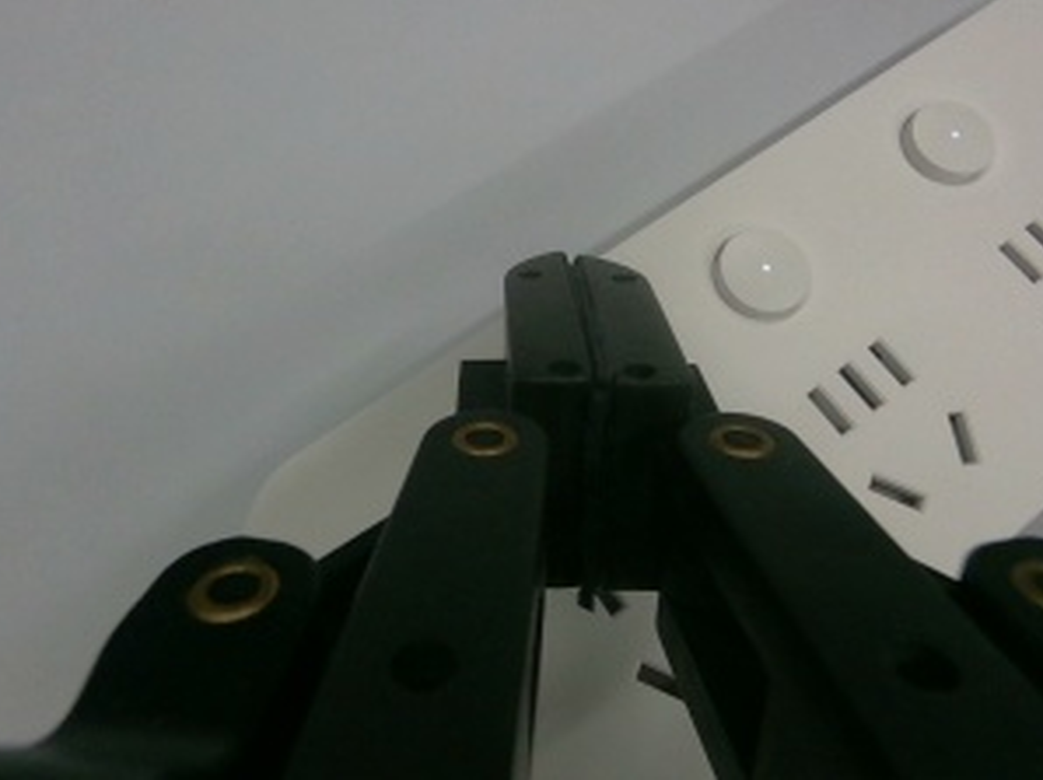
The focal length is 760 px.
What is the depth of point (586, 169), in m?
0.161
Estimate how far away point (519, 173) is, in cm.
16.0
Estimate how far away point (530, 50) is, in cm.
17.1
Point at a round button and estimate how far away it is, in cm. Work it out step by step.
Position in the image: (761, 274)
Edges: (715, 274), (810, 274)
Span in the image = 810 − 715 = 95 px
True span ≈ 1.5 cm
Depth = focal length × true span / span in the image = 760 × 1.5 / 95 = 12.0 cm
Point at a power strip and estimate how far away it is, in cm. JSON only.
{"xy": [953, 281], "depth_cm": 11.8}
